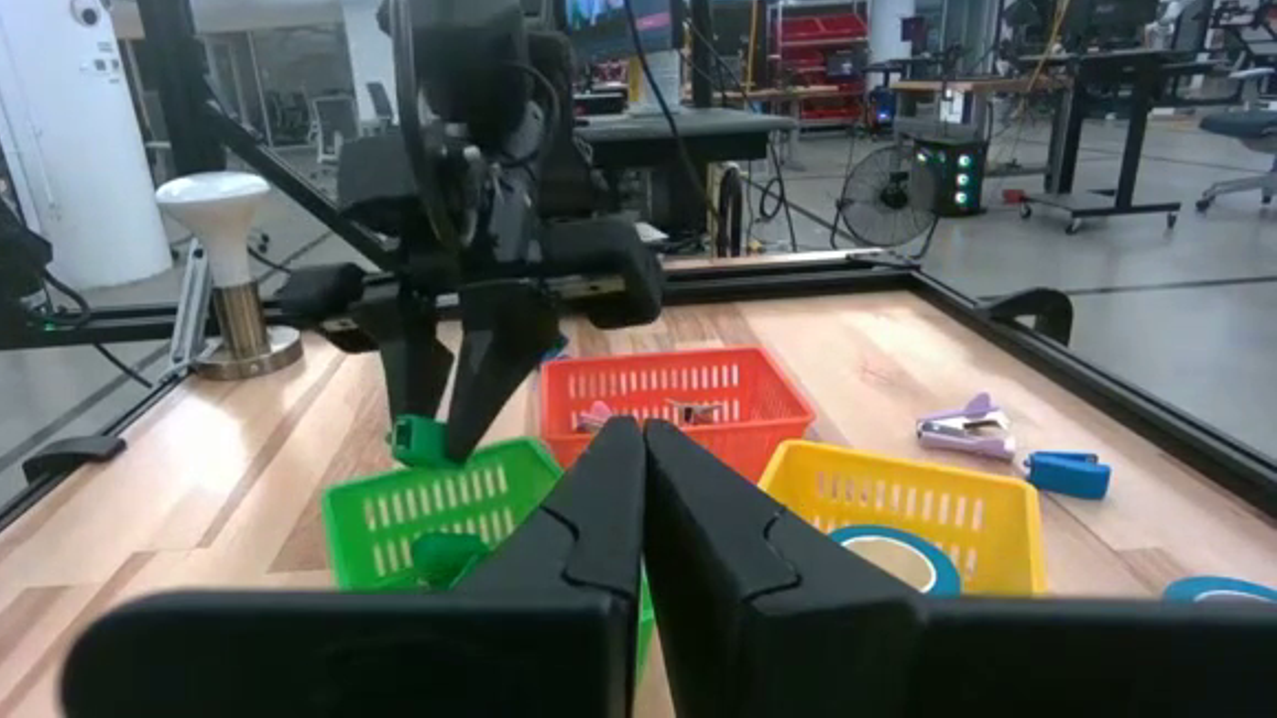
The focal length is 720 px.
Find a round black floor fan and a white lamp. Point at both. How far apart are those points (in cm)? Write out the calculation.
Round black floor fan: pixel (888, 214), depth ≈ 341.1 cm
White lamp: pixel (208, 199), depth ≈ 59.6 cm
Gap in the image plane ≈ 186.4 cm
Depth gap = 341.1 - 59.6 = 281.5 cm
Total distance = √(gap in the image plane² + depth gap²) = √(186.4² + 281.5²) = 337.6 cm
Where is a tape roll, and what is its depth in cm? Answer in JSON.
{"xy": [892, 549], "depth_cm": 33.0}
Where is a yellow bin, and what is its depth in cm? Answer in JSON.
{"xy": [965, 509], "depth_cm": 32.9}
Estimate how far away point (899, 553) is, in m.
0.328
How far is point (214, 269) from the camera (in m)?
0.635
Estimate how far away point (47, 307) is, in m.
0.797
